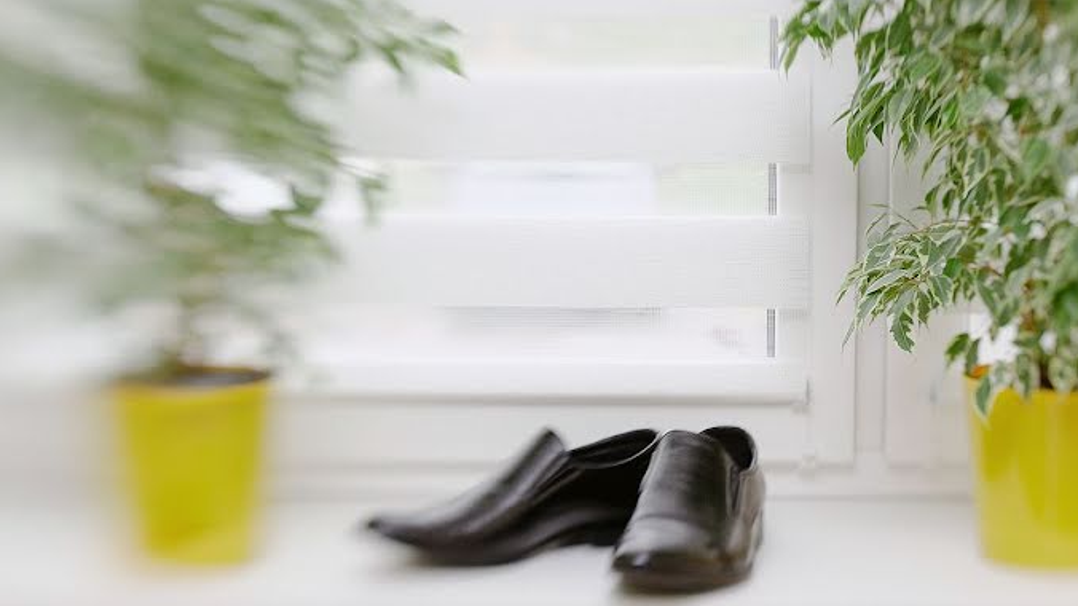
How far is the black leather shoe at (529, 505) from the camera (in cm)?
90.3
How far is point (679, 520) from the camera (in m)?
0.823
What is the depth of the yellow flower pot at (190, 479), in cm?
78.5
